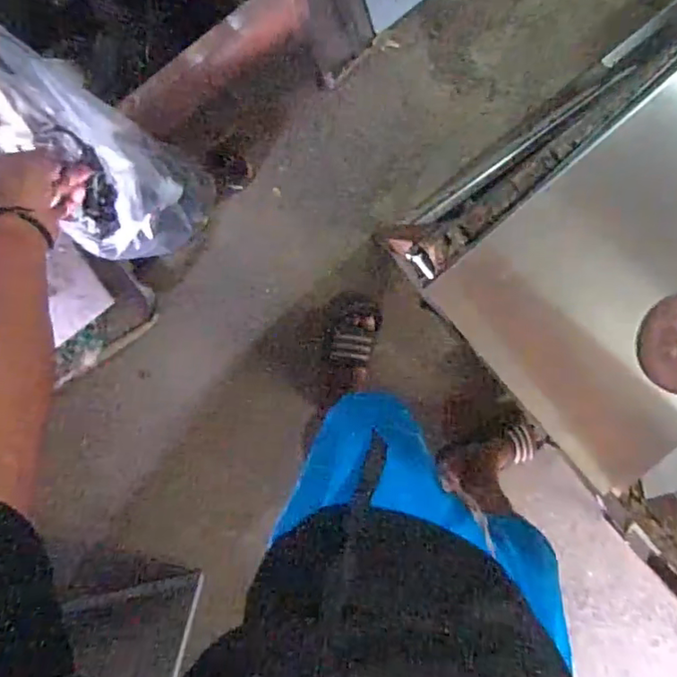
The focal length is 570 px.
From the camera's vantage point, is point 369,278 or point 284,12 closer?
point 284,12

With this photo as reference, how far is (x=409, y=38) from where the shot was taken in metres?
1.23

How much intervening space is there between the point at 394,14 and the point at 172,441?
1122 millimetres

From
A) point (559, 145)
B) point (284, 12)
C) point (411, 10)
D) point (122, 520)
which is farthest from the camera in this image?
point (122, 520)

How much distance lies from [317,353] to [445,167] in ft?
1.81

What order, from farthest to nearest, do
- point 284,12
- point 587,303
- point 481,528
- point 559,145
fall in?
point 587,303
point 284,12
point 481,528
point 559,145

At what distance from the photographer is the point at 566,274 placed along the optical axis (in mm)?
1585

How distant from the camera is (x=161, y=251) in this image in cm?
79.0

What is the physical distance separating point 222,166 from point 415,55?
0.51m

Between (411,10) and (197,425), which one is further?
(197,425)

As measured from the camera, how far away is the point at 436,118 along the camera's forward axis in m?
1.31

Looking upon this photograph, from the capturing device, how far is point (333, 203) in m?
1.36

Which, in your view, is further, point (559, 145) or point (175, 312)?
point (175, 312)

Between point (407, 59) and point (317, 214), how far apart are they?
16.41 inches

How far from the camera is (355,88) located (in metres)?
1.26

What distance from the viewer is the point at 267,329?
1.44 m

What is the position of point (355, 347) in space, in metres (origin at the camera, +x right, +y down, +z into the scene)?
(0.040, 0.015, 1.414)

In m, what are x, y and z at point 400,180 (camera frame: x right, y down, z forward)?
(0.151, -0.387, 1.351)

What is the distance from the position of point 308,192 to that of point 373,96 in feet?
0.89

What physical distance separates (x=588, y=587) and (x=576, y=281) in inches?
30.25

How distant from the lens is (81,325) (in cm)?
106.2

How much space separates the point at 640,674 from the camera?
155.3 centimetres

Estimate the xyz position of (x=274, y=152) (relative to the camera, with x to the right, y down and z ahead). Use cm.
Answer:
(-14.8, -43.1, 127.5)
